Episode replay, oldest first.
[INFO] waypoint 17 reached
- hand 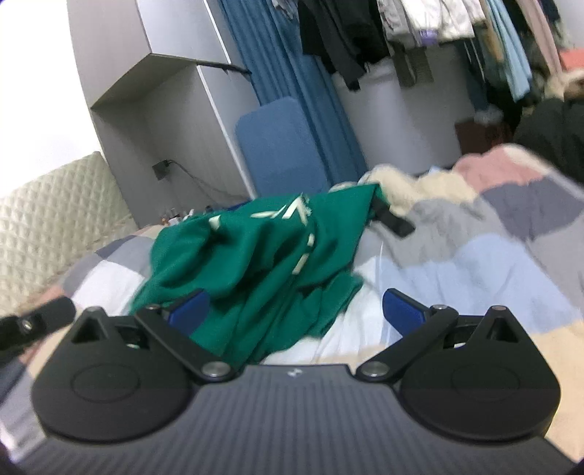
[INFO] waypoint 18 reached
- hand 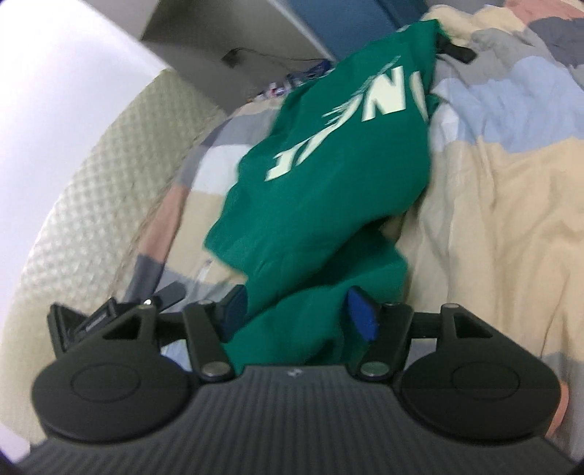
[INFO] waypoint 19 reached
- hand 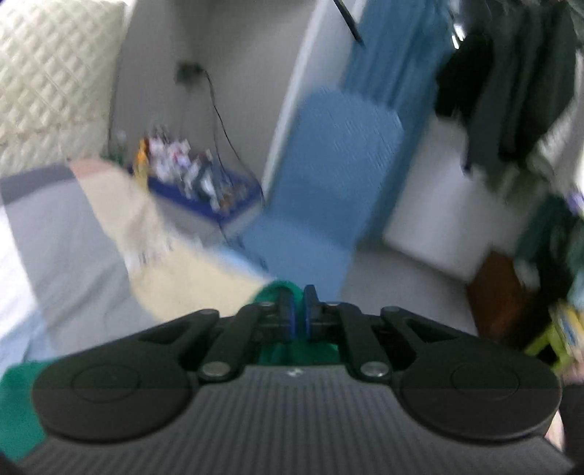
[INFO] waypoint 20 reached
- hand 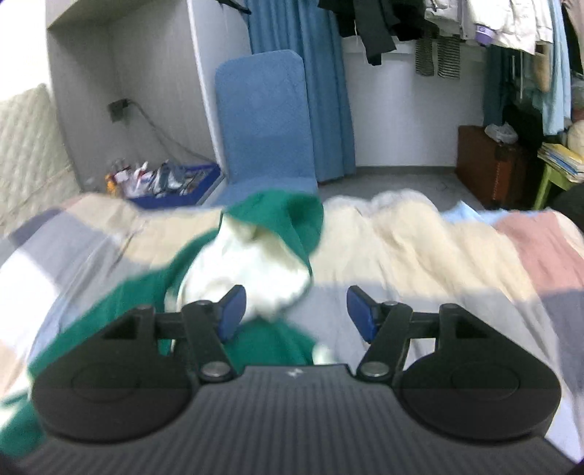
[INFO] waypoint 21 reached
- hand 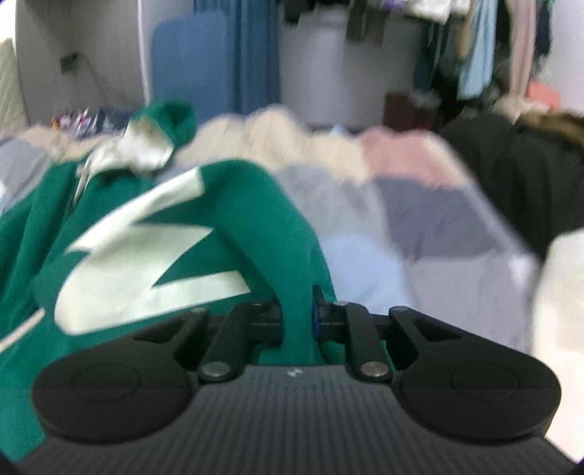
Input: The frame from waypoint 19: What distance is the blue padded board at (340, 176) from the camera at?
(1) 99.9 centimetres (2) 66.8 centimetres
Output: 1
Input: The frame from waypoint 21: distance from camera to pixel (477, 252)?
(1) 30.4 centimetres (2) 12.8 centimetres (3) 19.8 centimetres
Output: 1
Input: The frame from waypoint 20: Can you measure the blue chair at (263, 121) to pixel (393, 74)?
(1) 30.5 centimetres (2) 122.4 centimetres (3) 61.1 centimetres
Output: 2
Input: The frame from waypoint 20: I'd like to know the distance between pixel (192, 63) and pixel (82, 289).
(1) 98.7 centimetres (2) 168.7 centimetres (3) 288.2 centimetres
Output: 1
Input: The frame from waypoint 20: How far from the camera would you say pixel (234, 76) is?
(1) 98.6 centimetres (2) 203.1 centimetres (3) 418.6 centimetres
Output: 1
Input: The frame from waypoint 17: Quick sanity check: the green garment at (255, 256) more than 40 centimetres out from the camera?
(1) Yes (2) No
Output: 2
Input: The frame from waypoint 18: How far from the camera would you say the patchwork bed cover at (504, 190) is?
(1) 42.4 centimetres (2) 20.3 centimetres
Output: 2
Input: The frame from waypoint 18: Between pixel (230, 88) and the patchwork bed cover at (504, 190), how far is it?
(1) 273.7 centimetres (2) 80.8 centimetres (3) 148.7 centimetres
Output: 3
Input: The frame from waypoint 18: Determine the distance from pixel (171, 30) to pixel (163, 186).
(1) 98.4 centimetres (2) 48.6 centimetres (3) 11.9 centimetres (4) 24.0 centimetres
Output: 1
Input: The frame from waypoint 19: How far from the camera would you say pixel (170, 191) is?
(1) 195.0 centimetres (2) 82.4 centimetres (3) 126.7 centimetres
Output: 2
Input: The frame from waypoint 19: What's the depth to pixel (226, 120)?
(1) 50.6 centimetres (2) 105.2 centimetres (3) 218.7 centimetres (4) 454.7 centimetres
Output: 2
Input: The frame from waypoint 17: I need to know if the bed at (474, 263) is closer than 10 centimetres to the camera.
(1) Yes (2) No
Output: 2
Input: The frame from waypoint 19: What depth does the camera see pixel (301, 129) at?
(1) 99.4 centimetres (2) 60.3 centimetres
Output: 1
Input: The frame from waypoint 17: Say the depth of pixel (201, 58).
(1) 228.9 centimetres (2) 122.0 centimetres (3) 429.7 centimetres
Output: 2
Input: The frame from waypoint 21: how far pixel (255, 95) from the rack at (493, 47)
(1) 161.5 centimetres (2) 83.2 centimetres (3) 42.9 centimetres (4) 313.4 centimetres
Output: 1
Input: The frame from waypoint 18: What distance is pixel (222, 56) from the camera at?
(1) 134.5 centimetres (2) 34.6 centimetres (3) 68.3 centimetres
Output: 1
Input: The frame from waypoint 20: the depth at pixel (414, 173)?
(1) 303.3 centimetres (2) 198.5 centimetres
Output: 2
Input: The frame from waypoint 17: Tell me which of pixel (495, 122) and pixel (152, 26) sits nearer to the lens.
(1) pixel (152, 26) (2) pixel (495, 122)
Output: 1
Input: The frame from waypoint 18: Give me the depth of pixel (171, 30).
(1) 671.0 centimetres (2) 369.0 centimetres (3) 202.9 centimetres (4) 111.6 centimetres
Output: 4
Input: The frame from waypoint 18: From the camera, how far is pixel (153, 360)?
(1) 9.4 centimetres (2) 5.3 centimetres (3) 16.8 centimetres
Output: 2
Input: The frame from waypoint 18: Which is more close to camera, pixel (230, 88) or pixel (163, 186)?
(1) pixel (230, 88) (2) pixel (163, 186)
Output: 2
